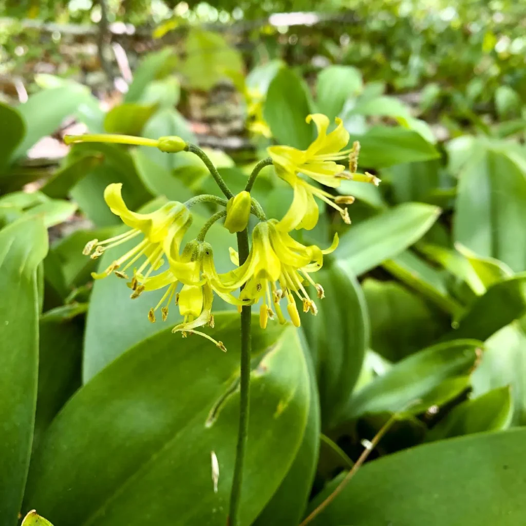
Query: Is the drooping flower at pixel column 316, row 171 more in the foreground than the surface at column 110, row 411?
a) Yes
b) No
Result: a)
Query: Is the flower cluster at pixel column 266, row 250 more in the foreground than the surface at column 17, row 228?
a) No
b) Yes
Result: b)
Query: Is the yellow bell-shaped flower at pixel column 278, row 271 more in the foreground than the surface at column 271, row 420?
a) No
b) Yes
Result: b)
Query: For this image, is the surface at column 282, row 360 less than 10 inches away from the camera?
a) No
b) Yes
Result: b)
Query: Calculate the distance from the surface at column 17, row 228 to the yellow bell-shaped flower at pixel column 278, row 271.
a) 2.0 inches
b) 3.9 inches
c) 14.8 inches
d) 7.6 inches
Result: b)
